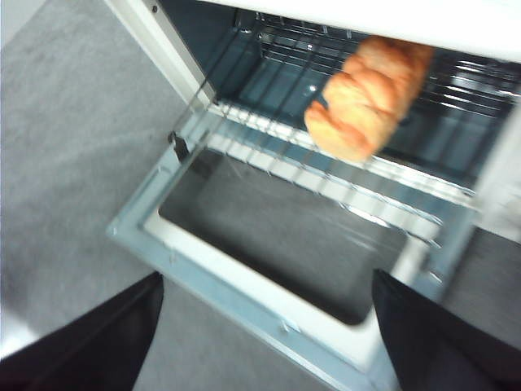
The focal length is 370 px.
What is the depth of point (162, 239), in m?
0.351
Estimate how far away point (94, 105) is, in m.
0.517
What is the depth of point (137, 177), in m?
0.442
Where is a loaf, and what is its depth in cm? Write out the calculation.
Location: (370, 94)
Opposite edges: (340, 70), (402, 118)
Span in pixels = sqrt((402 - 340)^2 + (118 - 70)^2) = 78 px
Real span ≈ 5.5 cm
Distance from the camera = focal length * real span / span in pixels = 370 * 5.5 / 78 = 26.1 cm
